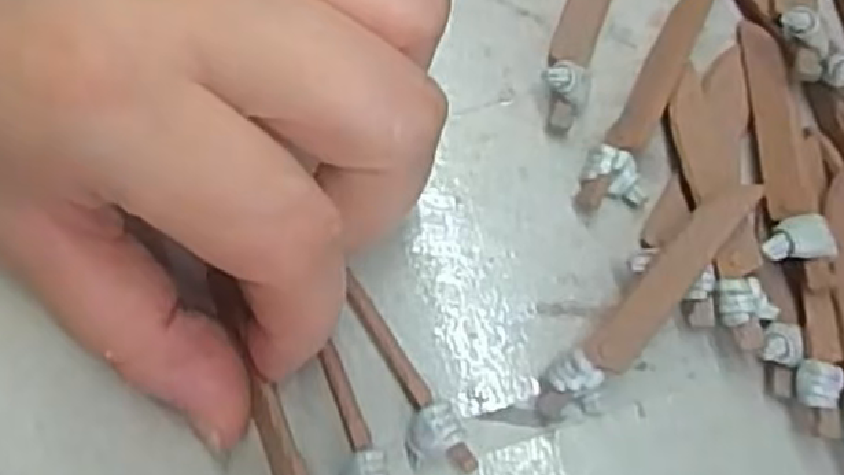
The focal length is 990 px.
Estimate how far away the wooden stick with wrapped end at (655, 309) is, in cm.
19.3
